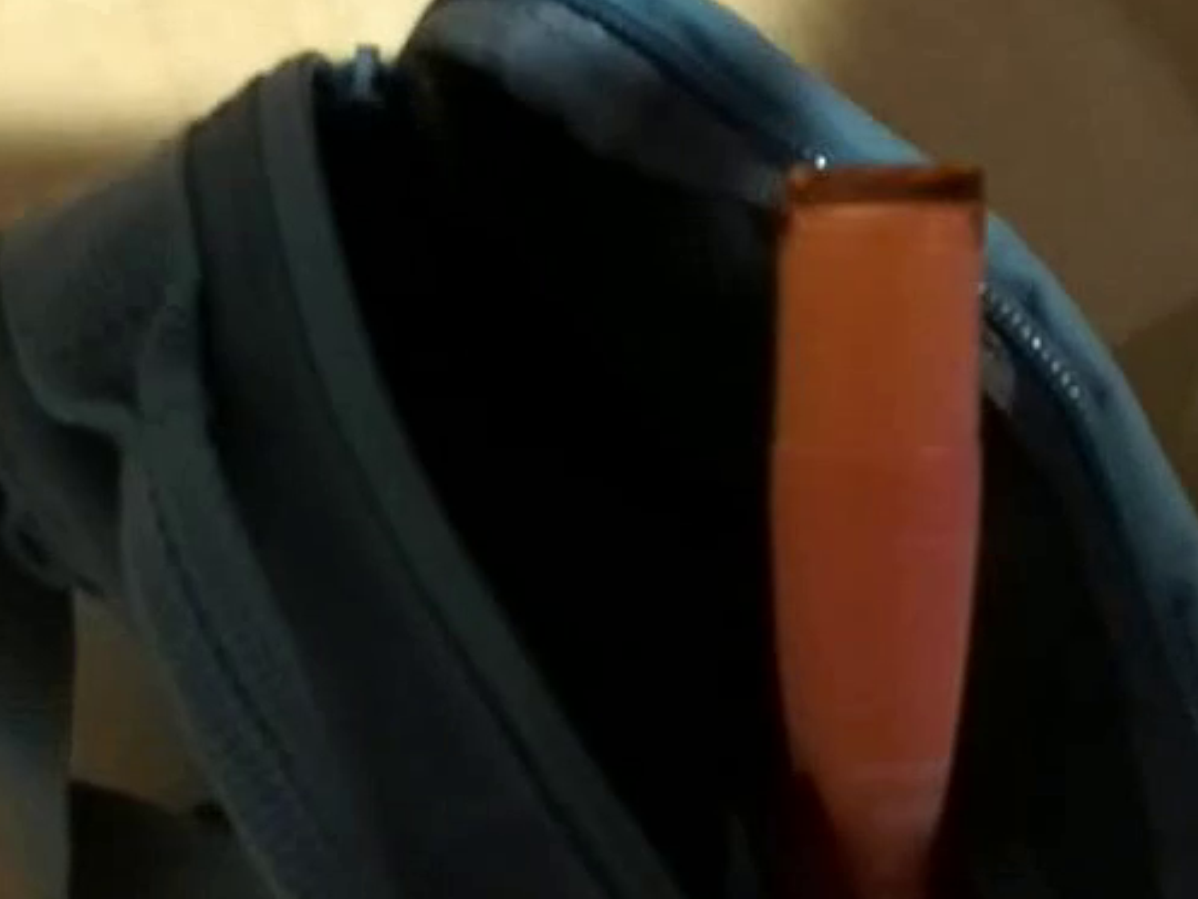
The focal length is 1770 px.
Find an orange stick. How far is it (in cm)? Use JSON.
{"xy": [883, 225], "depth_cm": 14.3}
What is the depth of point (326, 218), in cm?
18.1
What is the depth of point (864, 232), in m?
0.14
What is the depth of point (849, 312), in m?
0.14
